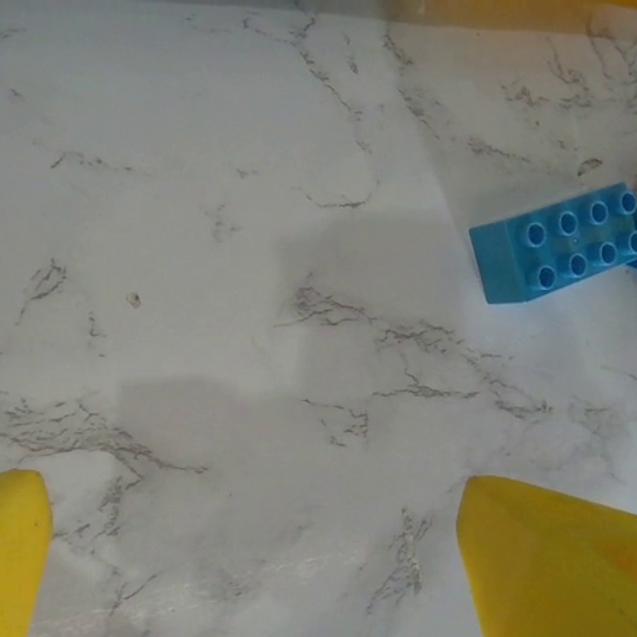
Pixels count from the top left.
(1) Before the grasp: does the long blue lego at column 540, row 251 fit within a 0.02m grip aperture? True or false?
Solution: False.
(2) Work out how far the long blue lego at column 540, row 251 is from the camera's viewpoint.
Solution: Close to 20.1cm.
